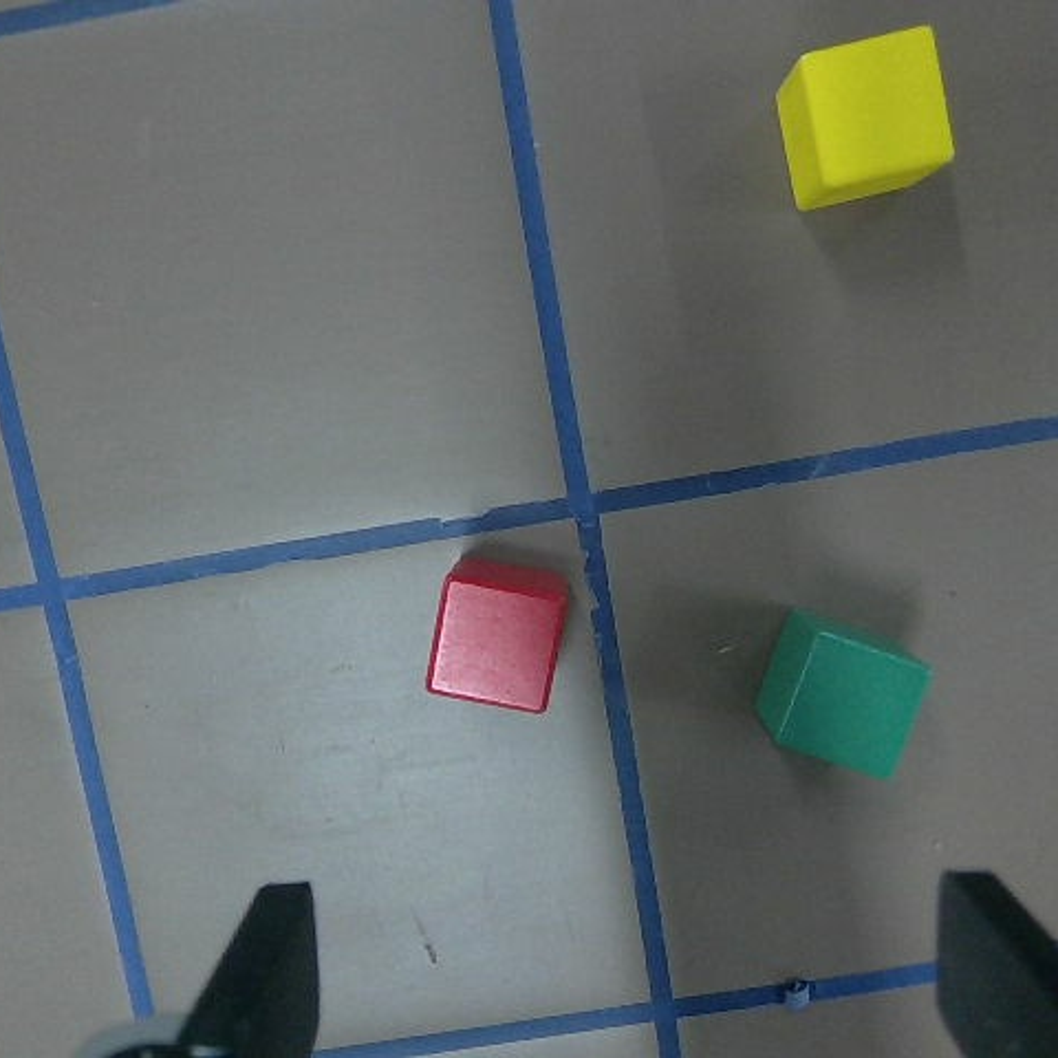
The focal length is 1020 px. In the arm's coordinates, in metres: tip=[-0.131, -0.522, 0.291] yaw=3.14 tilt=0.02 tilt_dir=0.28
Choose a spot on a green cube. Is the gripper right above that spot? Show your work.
Green cube: pixel (838, 699)
Spot straight below the gripper: (583, 588)
Error right in the image: about 0.100 m
Error up in the image: about -0.037 m
Image right, in the arm's axes = (cos(yaw), sin(yaw)) = (cos(3.14), sin(3.14)) = (-1.000, 0.002)
Image up, in the arm's axes = (-sin(yaw), cos(yaw)) = (-0.002, -1.000)
Move = error right * image right + error up * image up = 0.100 * (-1.000, 0.002) + (-0.037) * (-0.002, -1.000) = (-0.100, 0.037) m
New position = tip + move = (-0.131, -0.522) + (-0.100, 0.037) = (-0.231, -0.485) m
Length of the move = sqrt((-0.100)^2 + 0.037^2) = 0.107 m
Lined up (within 0.02 m)? 0.107 >= 0.02, so no
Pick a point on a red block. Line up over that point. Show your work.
Red block: pixel (501, 611)
Spot straight below the gripper: (583, 588)
Error right in the image: about -0.033 m
Error up in the image: about 0.000 m
Image right, in the arm's axes = (cos(yaw), sin(yaw)) = (cos(3.14), sin(3.14)) = (-1.000, 0.002)
Image up, in the arm's axes = (-sin(yaw), cos(yaw)) = (-0.002, -1.000)
Move = error right * image right + error up * image up = -0.033 * (-1.000, 0.002) + 0.000 * (-0.002, -1.000) = (0.033, 0.000) m
New position = tip + move = (-0.131, -0.522) + (0.033, 0.000) = (-0.098, -0.522) m
Length of the move = sqrt(0.033^2 + 0.000^2) = 0.033 m
Already lined up (within 0.02 m)? 0.033 >= 0.02, so no
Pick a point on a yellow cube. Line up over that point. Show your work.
Yellow cube: pixel (865, 115)
Spot straight below the gripper: (583, 588)
Error right in the image: about 0.106 m
Error up in the image: about 0.185 m
Image right, in the arm's axes = (cos(yaw), sin(yaw)) = (cos(3.14), sin(3.14)) = (-1.000, 0.002)
Image up, in the arm's axes = (-sin(yaw), cos(yaw)) = (-0.002, -1.000)
Move = error right * image right + error up * image up = 0.106 * (-1.000, 0.002) + 0.185 * (-0.002, -1.000) = (-0.106, -0.185) m
New position = tip + move = (-0.131, -0.522) + (-0.106, -0.185) = (-0.237, -0.707) m
Length of the move = sqrt((-0.106)^2 + (-0.185)^2) = 0.213 m
Already lined up (within 0.02 m)? 0.213 >= 0.02, so no
